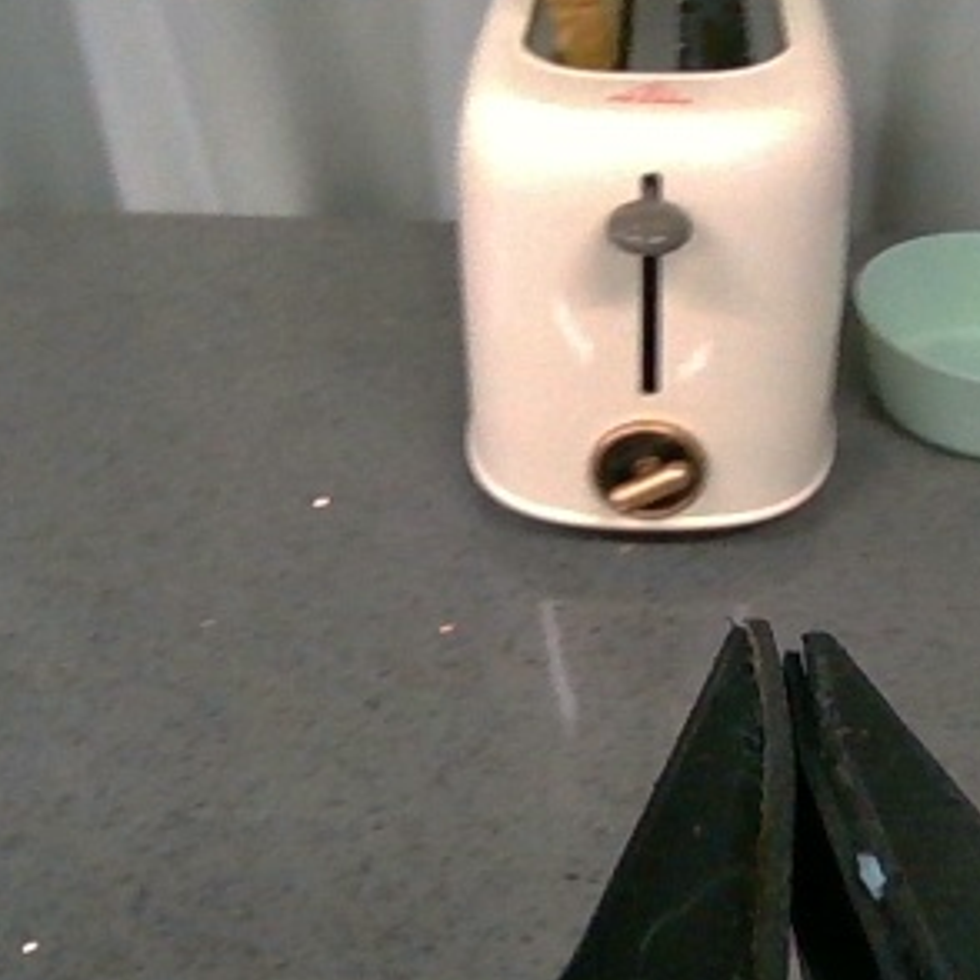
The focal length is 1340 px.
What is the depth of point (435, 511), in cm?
49.7
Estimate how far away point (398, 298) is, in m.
0.637
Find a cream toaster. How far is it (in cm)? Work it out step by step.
Pixel: (648, 201)
Endpoints: (461, 231), (845, 231)
Apparent span = 845 - 461 = 384 px
Real span ≈ 12.1 cm
Distance from the camera = focal length · real span / apparent span = 1340 · 12.1 / 384 = 42.2 cm
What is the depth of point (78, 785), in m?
0.389
